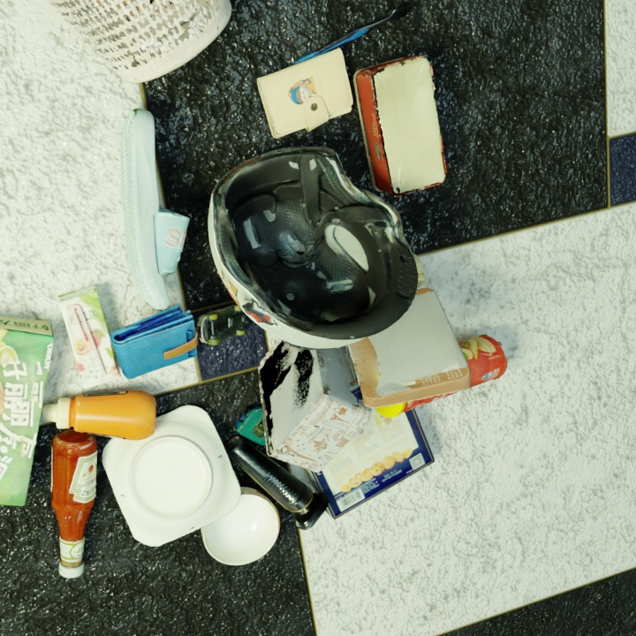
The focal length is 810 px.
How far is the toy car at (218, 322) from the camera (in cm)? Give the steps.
Edge pixels: (198, 335), (245, 317)
True size: about 6.7 cm
Apparent size = sqrt((245 - 198)^2 + (335 - 317)^2) = 50 px
Distance from the camera = focal length * true size / apparent size = 810 * 6.7 / 50 = 108.5 cm
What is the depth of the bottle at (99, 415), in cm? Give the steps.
Edge pixels: (42, 415), (156, 415)
True size: about 15.1 cm
Apparent size = 156 - 42 = 114 px
Distance from the camera = focal length * true size / apparent size = 810 * 15.1 / 114 = 107.3 cm
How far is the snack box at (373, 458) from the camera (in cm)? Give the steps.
Edge pixels: (318, 486), (421, 427)
True size: about 17.4 cm
Apparent size = sqrt((421 - 318)^2 + (486 - 427)^2) = 119 px
Distance from the camera = focal length * true size / apparent size = 810 * 17.4 / 119 = 118.4 cm
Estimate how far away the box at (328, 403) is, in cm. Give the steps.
Edge pixels: (263, 415), (461, 348)
True size: about 26.8 cm
Apparent size = sqrt((461 - 263)^2 + (415 - 348)^2) = 209 px
Distance from the camera = focal length * true size / apparent size = 810 * 26.8 / 209 = 103.9 cm
